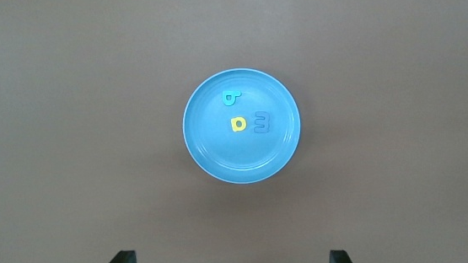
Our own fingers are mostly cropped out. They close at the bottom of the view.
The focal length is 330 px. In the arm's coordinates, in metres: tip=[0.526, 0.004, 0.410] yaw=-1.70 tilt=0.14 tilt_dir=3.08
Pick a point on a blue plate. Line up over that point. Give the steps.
Blue plate: pixel (241, 122)
Where the gripper would land: (246, 117)
Offset right in the picture ≈ -0.009 m
Offset up in the picture ≈ -0.008 m
Picture right, in the arm's axes = (cos(yaw), sin(yaw)) = (cos(-1.70), sin(-1.70)) = (-0.129, -0.992)
Picture up, in the arm's axes = (-sin(yaw), cos(yaw)) = (0.992, -0.129)
Move = offset right × picture right + offset up × picture up = -0.009 × (-0.129, -0.992) + (-0.008) × (0.992, -0.129) = (-0.007, 0.010) m
Goal = tip + move = (0.526, 0.004) + (-0.007, 0.010) = (0.519, 0.014) m
Length of the move = √((-0.007)² + 0.010²) = 0.012 m
Lined up before the move (within 0.02 m)? 0.012 < 0.02, so yes
